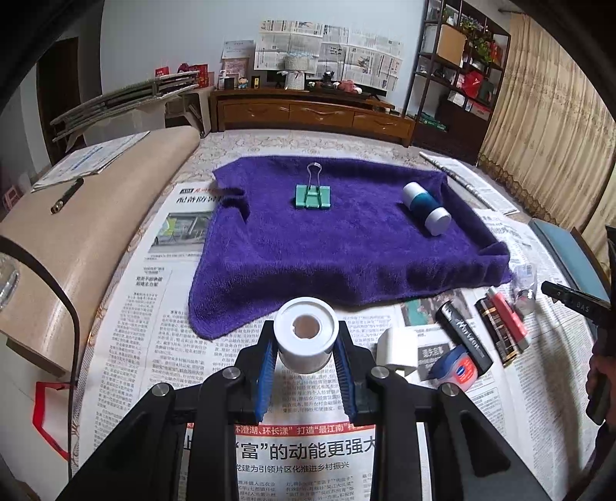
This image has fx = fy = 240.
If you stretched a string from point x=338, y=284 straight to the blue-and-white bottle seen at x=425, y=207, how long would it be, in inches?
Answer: 7.0
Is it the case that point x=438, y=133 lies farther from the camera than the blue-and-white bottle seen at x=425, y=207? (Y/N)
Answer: Y
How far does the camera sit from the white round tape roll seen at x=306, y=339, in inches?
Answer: 3.9
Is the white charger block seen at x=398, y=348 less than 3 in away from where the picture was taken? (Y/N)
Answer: N
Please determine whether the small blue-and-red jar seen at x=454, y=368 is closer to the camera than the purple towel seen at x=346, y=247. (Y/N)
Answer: Y
